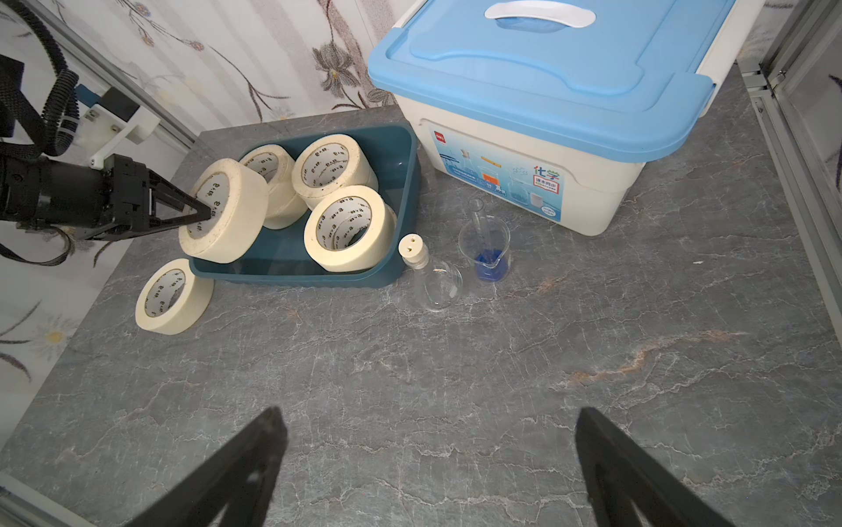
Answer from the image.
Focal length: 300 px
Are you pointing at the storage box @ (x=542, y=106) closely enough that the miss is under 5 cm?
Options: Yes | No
No
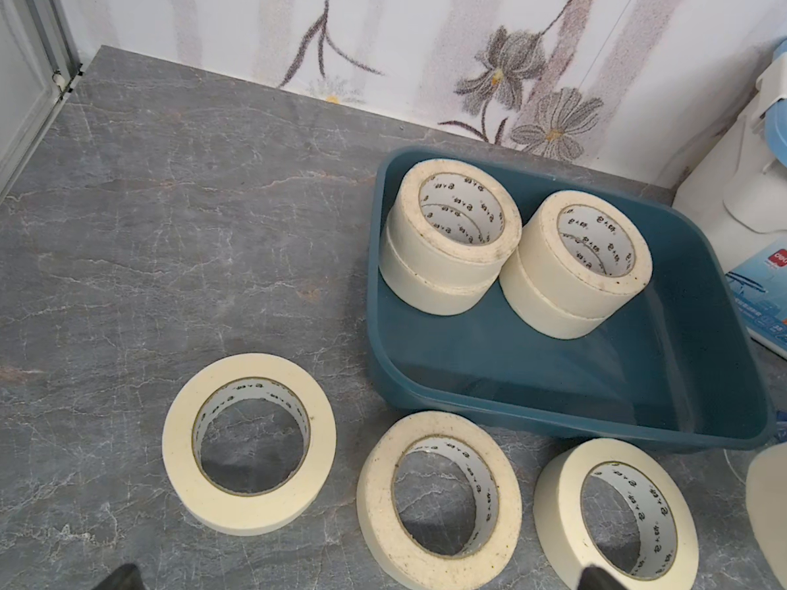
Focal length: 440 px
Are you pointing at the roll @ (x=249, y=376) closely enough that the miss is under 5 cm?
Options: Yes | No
No
